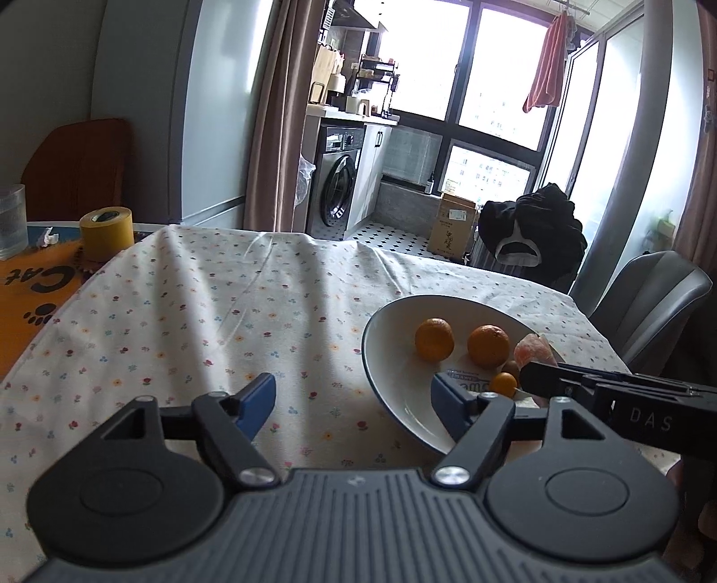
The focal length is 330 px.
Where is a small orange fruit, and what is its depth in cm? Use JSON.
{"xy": [434, 341], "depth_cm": 28.5}
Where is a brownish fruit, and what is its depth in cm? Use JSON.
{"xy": [504, 383], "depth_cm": 26.4}
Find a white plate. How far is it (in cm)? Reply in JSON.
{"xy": [399, 377], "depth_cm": 27.3}
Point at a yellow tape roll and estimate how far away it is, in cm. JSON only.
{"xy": [105, 229], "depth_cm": 33.4}
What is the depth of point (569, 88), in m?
1.738
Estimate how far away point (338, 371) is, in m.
0.272
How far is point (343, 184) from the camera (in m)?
1.949
